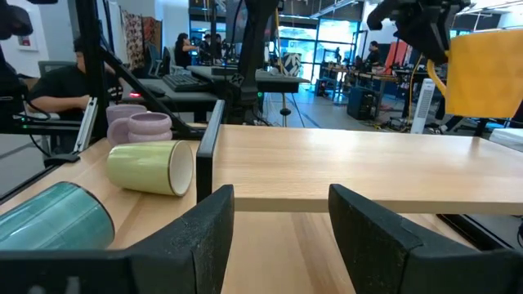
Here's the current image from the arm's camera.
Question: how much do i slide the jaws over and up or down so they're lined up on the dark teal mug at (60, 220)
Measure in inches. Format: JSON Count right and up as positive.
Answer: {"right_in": -8, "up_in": -4}

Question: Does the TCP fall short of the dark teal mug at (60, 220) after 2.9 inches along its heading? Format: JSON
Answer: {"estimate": true}

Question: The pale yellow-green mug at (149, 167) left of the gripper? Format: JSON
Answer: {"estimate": true}

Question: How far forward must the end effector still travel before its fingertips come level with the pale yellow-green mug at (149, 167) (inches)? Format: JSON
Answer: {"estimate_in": 11}

